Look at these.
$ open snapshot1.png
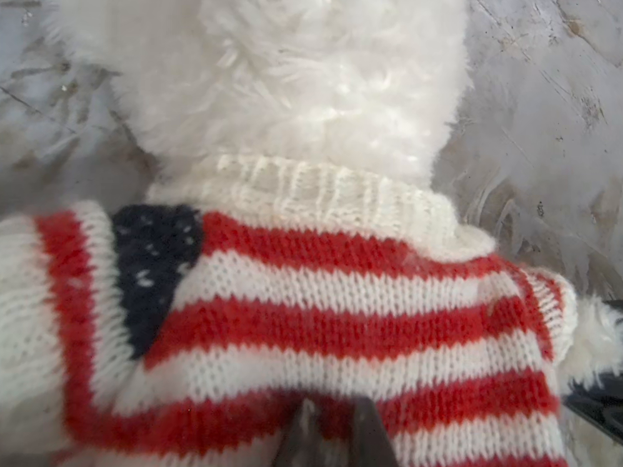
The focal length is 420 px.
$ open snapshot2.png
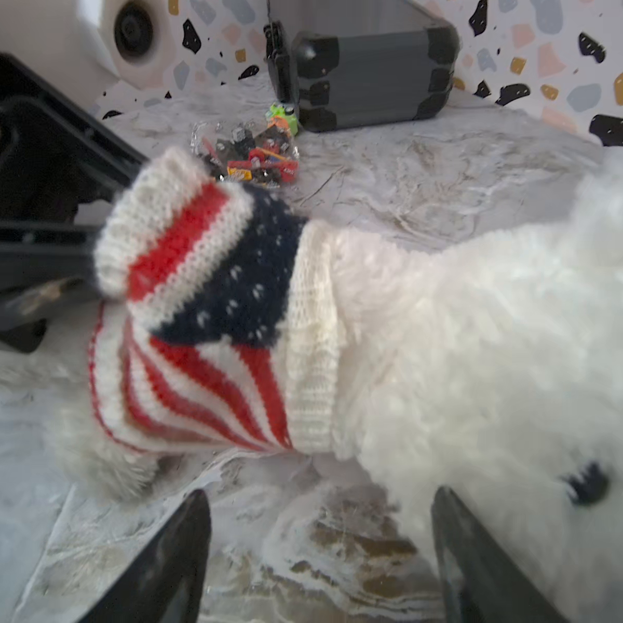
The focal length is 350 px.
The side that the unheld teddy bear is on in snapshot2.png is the right.
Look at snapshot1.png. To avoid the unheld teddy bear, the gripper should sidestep right.
